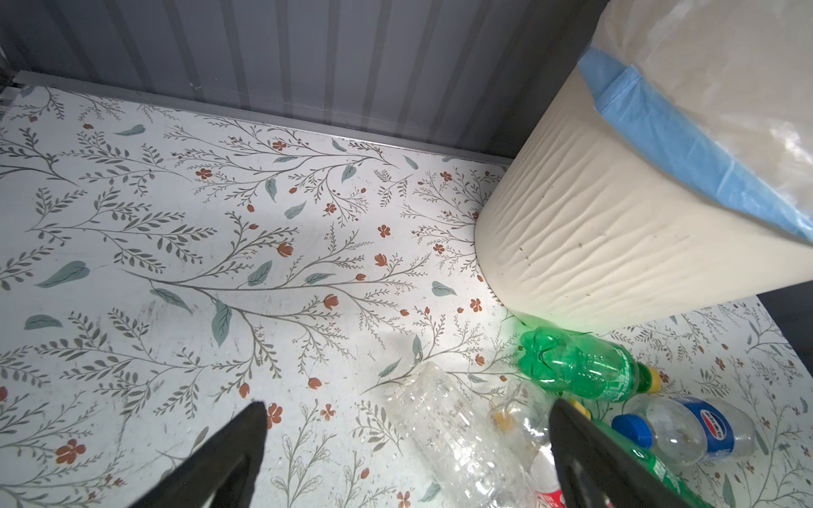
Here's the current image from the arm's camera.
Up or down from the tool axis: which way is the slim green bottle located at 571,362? down
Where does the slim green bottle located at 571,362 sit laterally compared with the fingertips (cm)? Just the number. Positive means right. 16.6
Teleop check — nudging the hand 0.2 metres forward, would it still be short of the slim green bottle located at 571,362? Nope.
